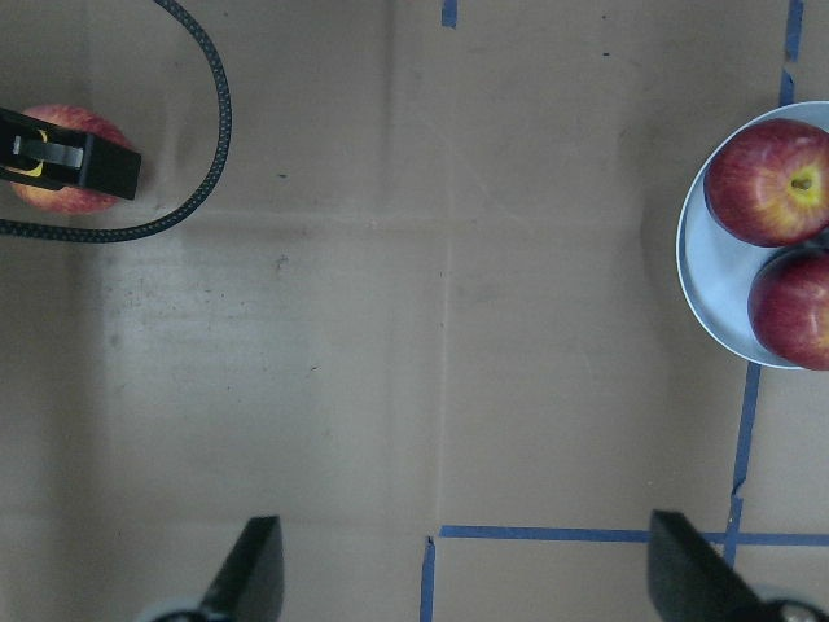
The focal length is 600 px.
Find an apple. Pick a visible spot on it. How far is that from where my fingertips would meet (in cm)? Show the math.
Where the fingertips would meet: pixel (461, 528), depth: about 16.0 cm
Apple: pixel (767, 178), depth: about 35.4 cm
Ahead = object depth - fingertip depth = 35.4 - 16.0 = 19.4 cm
Right of the fingertips: about 19.5 cm
Down from the fingertips: about -13.6 cm
Total distance = sqrt(ahead^2 + right^2 + down^2) = sqrt(19.4^2 + 19.5^2 + (-13.6)^2) = 30.7 cm
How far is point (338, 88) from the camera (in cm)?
41.6
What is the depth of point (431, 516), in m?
0.468
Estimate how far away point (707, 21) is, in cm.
40.7
